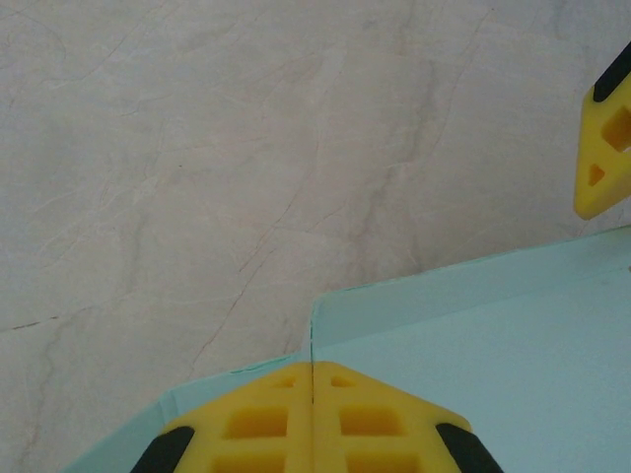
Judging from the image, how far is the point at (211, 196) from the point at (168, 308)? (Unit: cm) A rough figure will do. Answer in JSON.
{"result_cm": 6}
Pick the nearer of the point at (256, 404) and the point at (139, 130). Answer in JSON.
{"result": "point at (256, 404)"}
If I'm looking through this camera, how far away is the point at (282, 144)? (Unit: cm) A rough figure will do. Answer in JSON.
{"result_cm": 22}
